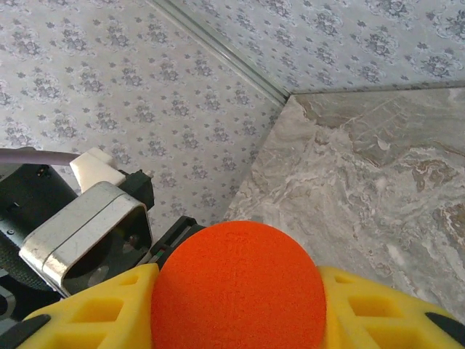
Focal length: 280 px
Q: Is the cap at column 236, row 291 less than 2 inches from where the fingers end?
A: Yes.
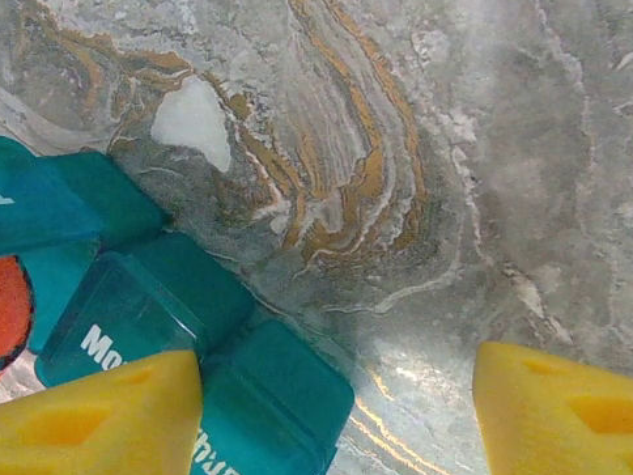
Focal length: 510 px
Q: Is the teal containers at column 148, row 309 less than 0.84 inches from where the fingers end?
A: No.
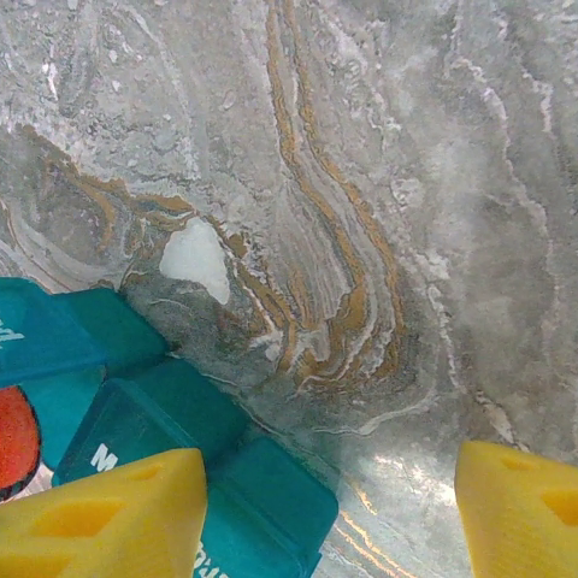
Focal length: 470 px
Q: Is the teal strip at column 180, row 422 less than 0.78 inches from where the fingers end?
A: No.
